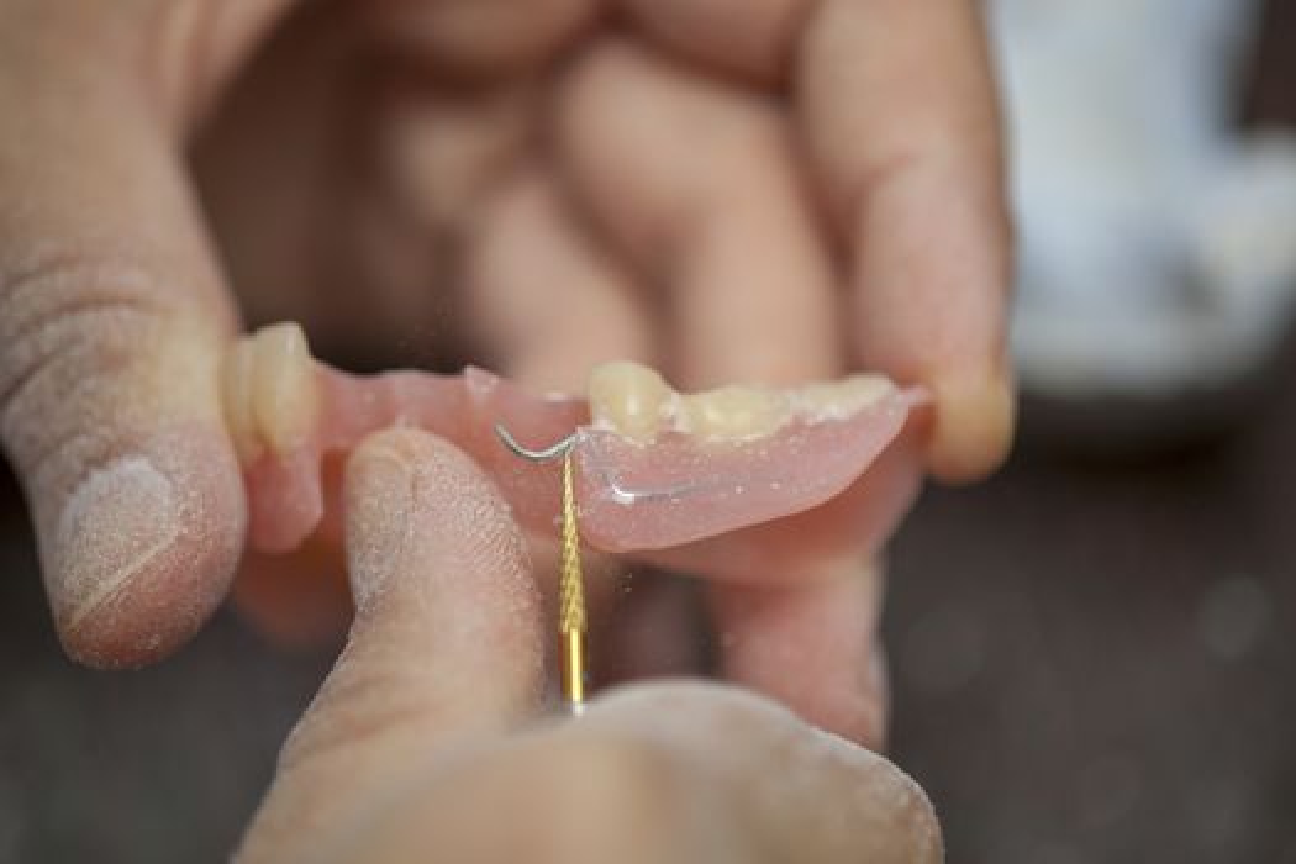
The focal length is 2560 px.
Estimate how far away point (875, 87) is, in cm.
28.2
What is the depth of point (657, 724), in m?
0.18
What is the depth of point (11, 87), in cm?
24.2
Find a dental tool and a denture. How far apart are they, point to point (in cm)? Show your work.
Dental tool: pixel (566, 576), depth ~ 21.2 cm
Denture: pixel (615, 452), depth ~ 22.5 cm
Offset across the image ~ 1.1 cm
Depth offset = 22.5 - 21.2 = 1.3 cm
Straight-line distance = sqrt(offset across the image**2 + depth offset**2) = sqrt(1.1**2 + 1.3**2) = 1.7 cm
